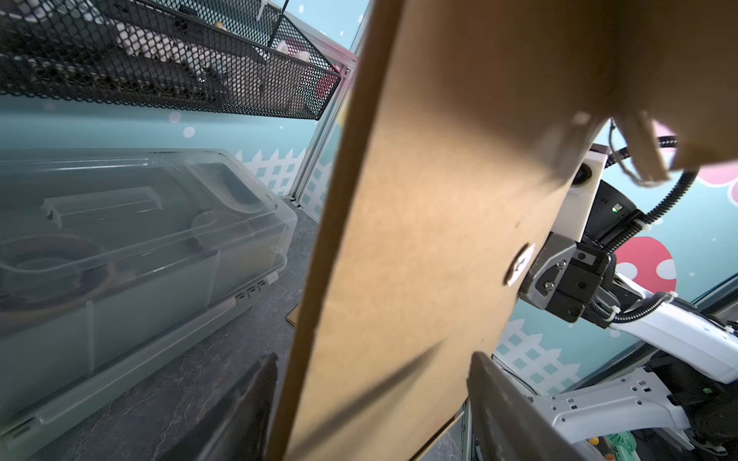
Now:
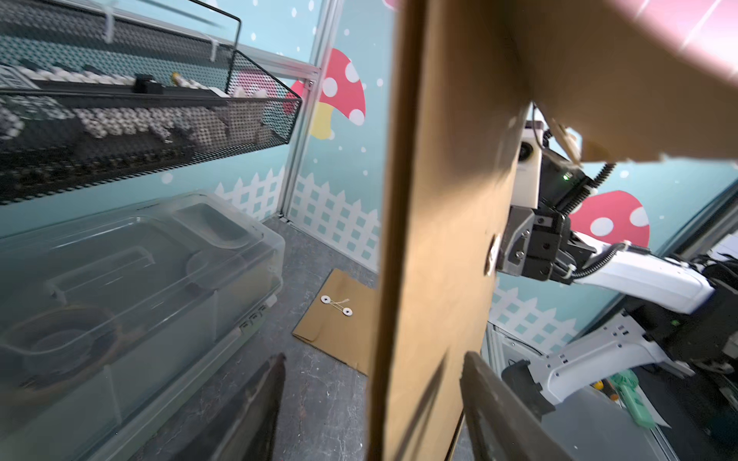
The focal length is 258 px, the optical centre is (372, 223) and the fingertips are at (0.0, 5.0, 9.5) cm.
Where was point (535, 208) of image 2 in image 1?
[578, 241]
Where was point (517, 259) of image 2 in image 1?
[545, 289]
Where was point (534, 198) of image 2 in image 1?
[580, 228]
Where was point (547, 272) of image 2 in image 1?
[576, 312]
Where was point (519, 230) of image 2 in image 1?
[554, 258]
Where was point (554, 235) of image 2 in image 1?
[593, 275]
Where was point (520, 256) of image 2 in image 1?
[549, 288]
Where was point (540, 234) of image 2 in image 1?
[577, 271]
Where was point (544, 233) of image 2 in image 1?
[582, 270]
